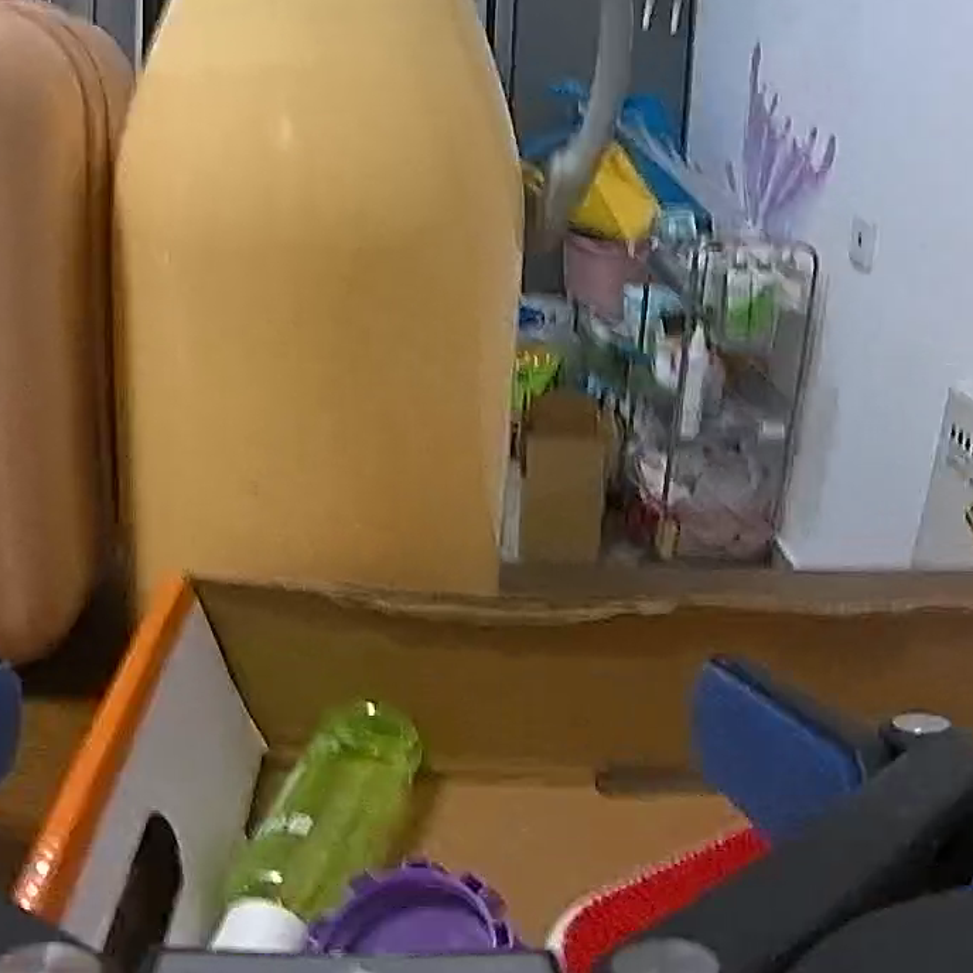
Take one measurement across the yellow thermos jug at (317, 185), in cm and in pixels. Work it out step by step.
Real size ≈ 14.8 cm
Edge pixels: (117, 161), (567, 217)
Size in pixels = √((567 - 117)² + (217 - 161)²) = 453 px
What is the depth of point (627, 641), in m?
0.306
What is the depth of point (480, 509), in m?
0.362
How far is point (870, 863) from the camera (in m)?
0.071
